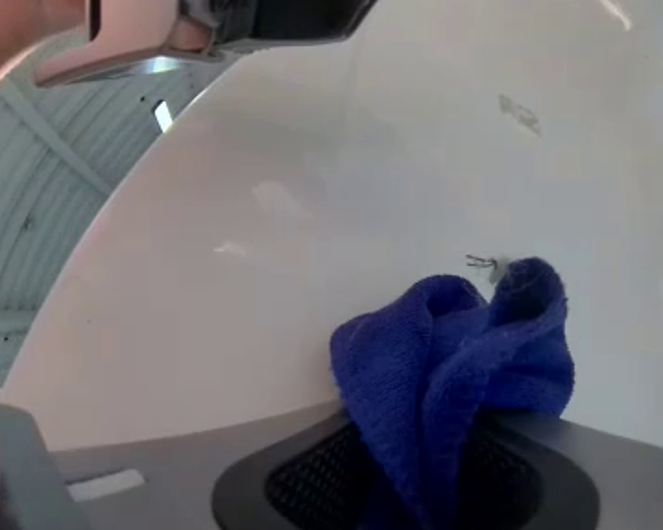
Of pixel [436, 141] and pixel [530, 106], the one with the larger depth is pixel [530, 106].
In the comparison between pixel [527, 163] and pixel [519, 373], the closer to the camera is pixel [519, 373].
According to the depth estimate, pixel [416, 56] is 24.2 cm from the camera.
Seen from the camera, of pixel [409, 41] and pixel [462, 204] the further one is pixel [409, 41].
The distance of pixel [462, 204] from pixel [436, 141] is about 6.1 cm.
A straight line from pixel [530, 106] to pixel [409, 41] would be 16.0 cm long.
